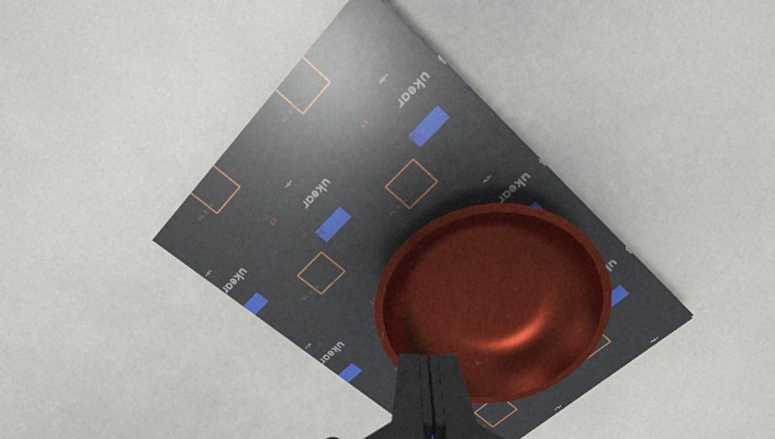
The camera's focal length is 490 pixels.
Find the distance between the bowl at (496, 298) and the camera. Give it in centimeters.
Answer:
18.9 cm.
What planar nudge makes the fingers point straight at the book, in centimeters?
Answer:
Left by 1.8 cm, up by 3.8 cm.
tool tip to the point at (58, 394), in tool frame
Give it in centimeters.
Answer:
Left by 16.7 cm, down by 6.9 cm, forward by 6.7 cm.
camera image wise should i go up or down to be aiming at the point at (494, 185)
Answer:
Up.
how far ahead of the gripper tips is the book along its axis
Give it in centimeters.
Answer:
5.3 cm.
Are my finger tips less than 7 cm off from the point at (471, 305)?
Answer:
Yes.
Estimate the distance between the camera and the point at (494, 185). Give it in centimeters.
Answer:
17.5 cm.
